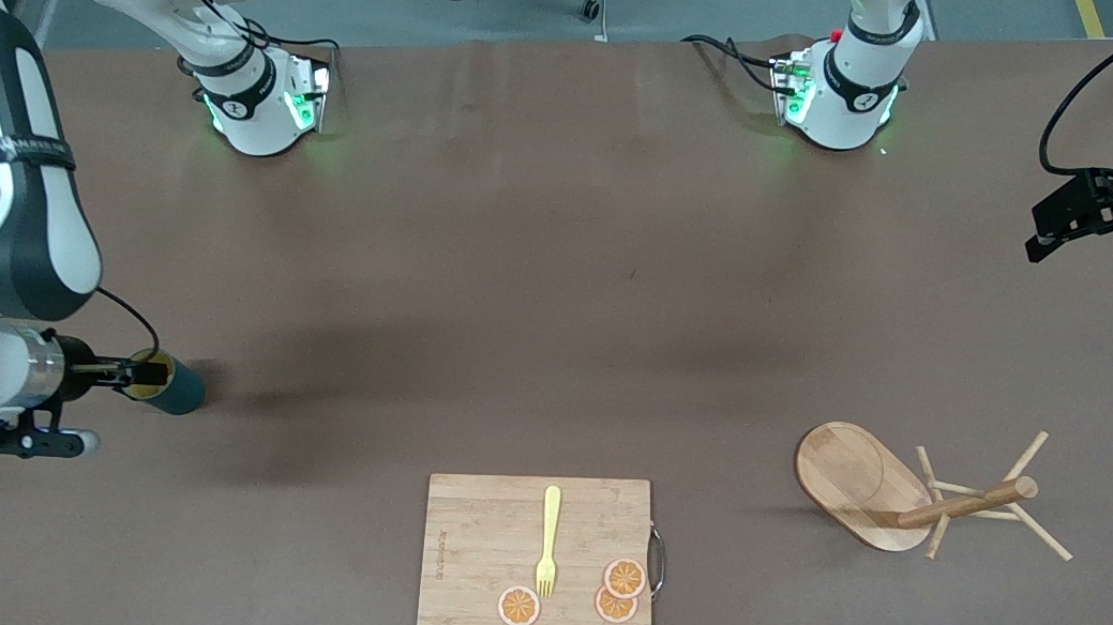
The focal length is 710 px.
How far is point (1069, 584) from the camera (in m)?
1.005
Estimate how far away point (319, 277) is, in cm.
120.9
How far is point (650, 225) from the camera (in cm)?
123.0
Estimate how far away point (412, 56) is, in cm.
136.8
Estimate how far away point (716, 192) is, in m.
1.260
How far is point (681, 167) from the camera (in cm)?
127.6
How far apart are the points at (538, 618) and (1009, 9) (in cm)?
270.7
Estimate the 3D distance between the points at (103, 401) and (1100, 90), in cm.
184.5
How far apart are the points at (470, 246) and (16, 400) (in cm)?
70.6
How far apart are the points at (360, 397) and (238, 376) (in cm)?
20.6
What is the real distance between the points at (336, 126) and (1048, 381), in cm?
128.8
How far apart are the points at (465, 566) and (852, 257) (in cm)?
81.5
